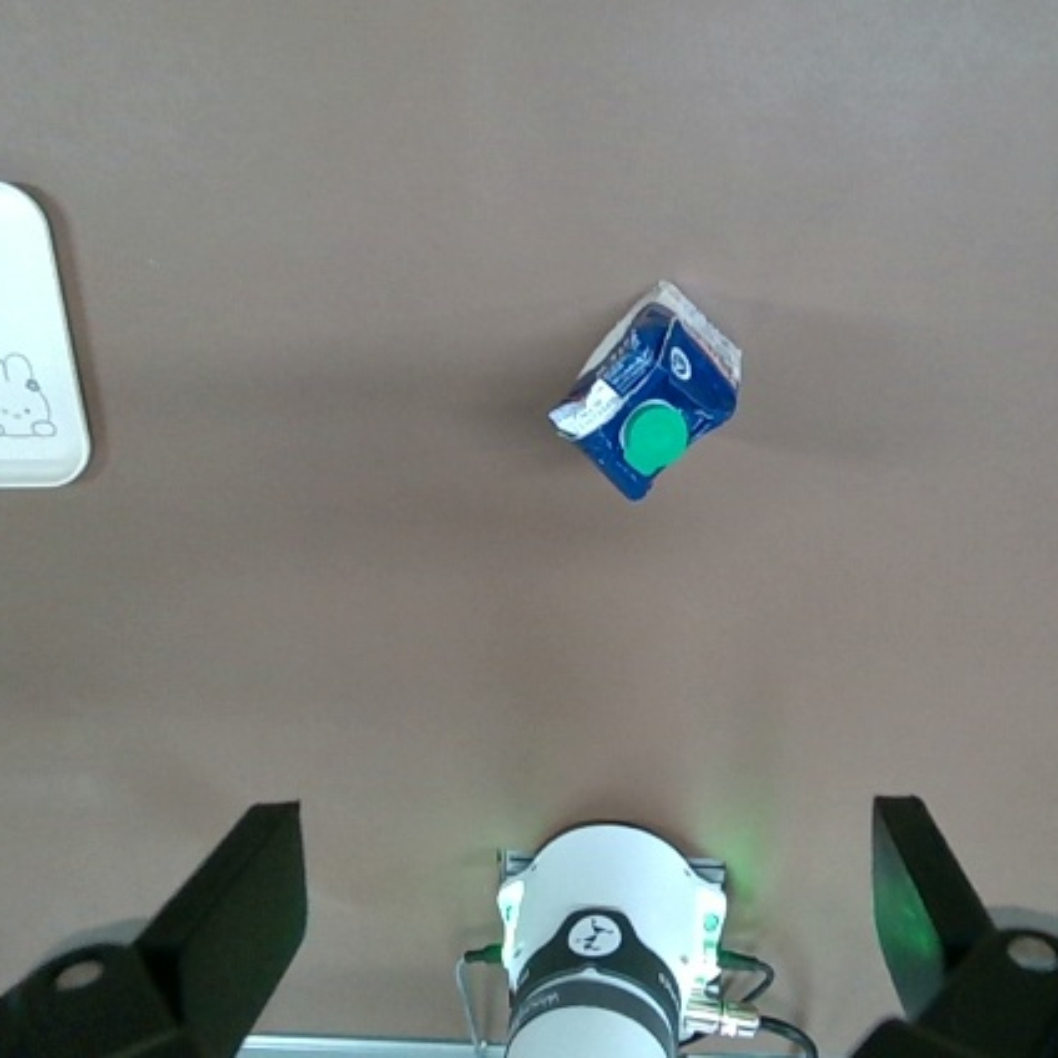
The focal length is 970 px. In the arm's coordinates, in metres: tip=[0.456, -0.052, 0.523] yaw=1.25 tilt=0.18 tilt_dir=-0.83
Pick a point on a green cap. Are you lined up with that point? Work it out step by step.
Green cap: pixel (655, 435)
Where the gripper would land: (681, 401)
Error right in the image ≈ -0.013 m
Error up in the image ≈ -0.016 m
Image right, in the arm's axes = (cos(yaw), sin(yaw)) = (cos(1.25), sin(1.25)) = (0.315, 0.949)
Image up, in the arm's axes = (-sin(yaw), cos(yaw)) = (-0.949, 0.315)
Move = error right · image right + error up · image up = -0.013 · (0.315, 0.949) + (-0.016) · (-0.949, 0.315) = (0.011, -0.017) m
New position = tip + move = (0.456, -0.052) + (0.011, -0.017) = (0.467, -0.069) m
Distance to move = √(0.011² + (-0.017)²) = 0.02025 m
Lined up (within 0.02 m)? 0.02025 ≥ 0.02, so no
